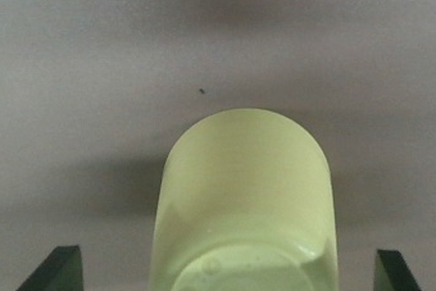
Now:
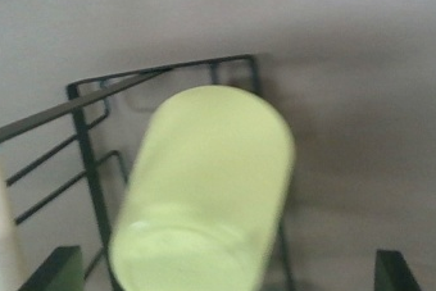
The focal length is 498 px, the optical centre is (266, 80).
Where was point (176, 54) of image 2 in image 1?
out of view
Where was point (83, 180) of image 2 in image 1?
out of view
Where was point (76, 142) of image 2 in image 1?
out of view
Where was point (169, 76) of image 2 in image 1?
out of view
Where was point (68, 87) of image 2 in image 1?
out of view
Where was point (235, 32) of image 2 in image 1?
out of view
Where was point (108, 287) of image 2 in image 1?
out of view
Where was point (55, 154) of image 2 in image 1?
out of view
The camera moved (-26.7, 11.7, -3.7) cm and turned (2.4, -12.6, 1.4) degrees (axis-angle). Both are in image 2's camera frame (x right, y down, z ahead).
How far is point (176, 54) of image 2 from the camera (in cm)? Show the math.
Match in image 1: out of view, so can't triangulate
Estimated depth: about 33.0 cm
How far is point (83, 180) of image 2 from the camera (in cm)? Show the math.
Match in image 1: out of view, so can't triangulate
Estimated depth: about 35.9 cm
